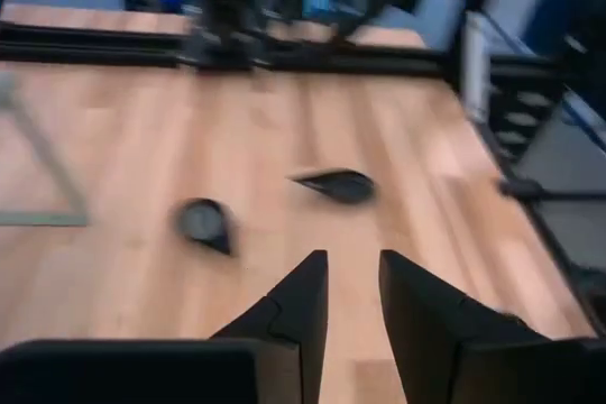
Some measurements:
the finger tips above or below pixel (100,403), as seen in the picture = Above.
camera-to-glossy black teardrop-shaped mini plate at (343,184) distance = 16 inches.
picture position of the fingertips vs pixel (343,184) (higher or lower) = Lower.
